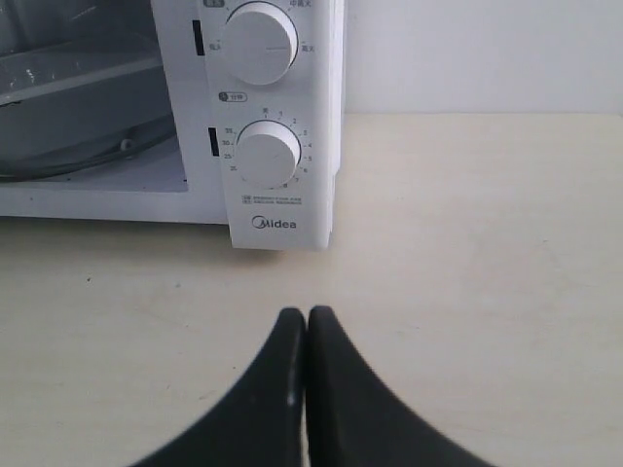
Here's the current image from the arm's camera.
1. How much distance separates the camera from the point at (x=256, y=84)? No need to be exact.
12 inches
2. Which has the lower depth value, the point at (x=514, y=280) or the dial panel at (x=268, y=155)?
the dial panel at (x=268, y=155)
3. Which one is closer to the lens, the point at (x=142, y=37) or the point at (x=264, y=143), in this image?
the point at (x=264, y=143)
